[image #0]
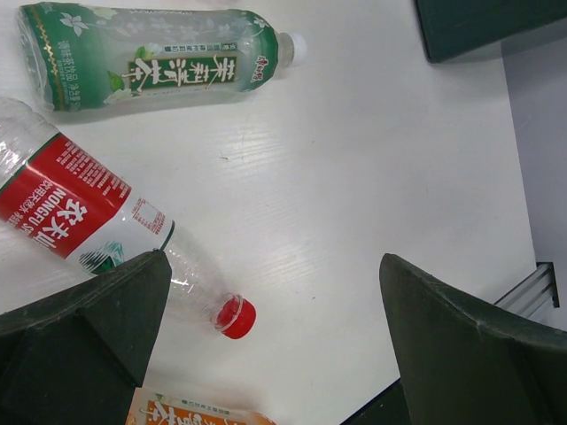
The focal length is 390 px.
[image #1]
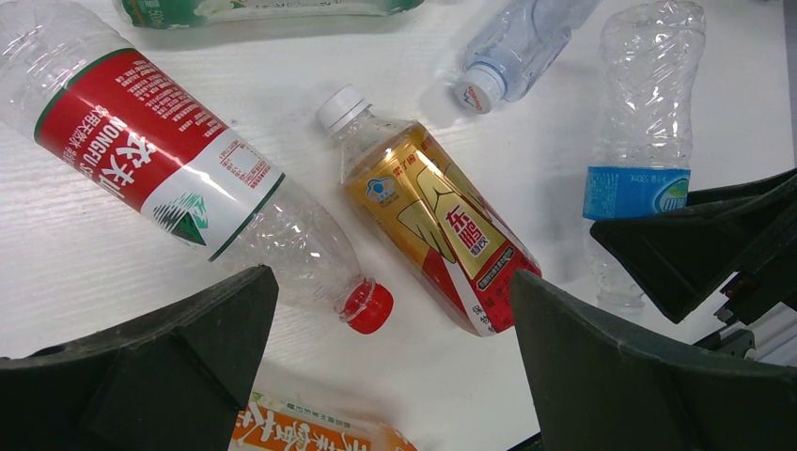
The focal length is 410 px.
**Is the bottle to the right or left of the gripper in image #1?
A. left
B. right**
A

